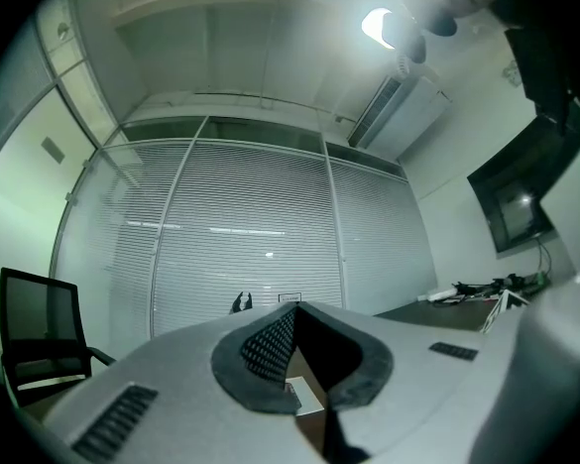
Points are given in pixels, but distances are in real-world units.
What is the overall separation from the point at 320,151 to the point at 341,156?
0.860ft

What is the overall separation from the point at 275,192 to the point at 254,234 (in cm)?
37.5

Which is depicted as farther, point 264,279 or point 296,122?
point 296,122

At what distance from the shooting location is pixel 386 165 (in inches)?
67.41

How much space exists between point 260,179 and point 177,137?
1.016 meters

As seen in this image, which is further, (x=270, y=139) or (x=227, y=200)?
(x=270, y=139)

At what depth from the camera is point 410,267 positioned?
4.000ft

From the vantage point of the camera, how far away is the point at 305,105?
1.733 meters

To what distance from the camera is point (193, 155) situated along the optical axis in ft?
3.565

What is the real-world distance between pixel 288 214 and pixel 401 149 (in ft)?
6.024

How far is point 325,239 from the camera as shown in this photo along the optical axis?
1118 millimetres

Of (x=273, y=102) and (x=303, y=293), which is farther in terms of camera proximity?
(x=273, y=102)

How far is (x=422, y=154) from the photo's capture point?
1.435 meters

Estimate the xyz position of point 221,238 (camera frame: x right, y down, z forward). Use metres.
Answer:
(-0.450, 0.044, 0.940)

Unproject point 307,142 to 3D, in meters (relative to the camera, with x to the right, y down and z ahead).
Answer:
(0.189, -0.975, 1.463)

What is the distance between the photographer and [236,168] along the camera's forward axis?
44.84 inches

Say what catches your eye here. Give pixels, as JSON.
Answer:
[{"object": "ceiling lamp", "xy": [378, 28]}]

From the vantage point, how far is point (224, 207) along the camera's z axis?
1.012 meters
